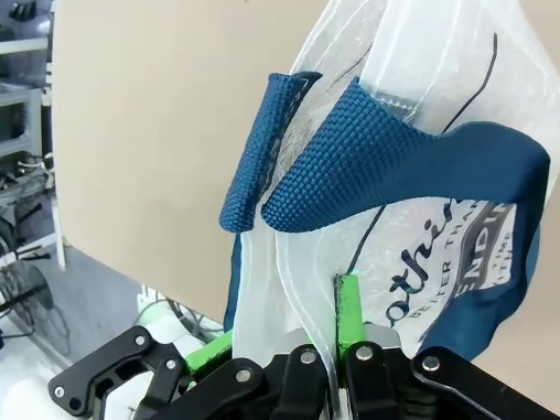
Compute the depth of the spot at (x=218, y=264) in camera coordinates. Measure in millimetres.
Approximately 441 mm.

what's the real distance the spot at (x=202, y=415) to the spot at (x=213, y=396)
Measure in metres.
Approximately 0.007 m.

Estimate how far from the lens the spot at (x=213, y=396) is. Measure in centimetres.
Approximately 9.4 cm.

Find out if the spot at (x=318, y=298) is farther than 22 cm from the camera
No.

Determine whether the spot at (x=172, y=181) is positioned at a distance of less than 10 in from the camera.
No.

